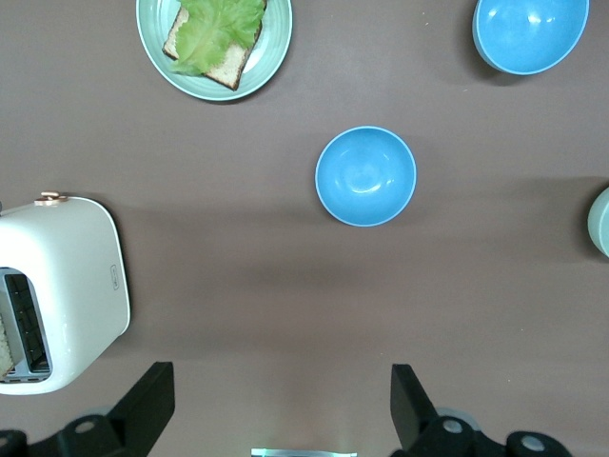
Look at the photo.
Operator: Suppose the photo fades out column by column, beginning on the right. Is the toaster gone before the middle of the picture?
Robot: no
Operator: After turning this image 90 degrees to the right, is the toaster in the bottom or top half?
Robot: top
